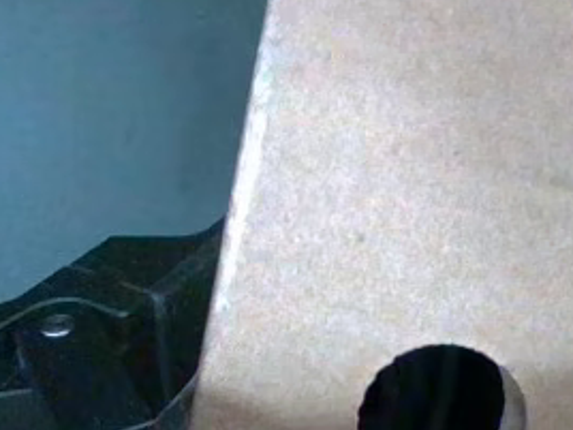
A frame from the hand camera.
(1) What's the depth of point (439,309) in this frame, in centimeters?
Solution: around 11.6 centimeters
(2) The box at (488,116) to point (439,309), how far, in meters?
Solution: around 0.025 meters
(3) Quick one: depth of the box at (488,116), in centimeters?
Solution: around 11.3 centimeters
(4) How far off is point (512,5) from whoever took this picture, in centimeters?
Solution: around 11.1 centimeters
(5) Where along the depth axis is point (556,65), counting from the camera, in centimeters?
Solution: around 11.1 centimeters
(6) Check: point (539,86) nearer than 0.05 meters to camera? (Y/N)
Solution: N
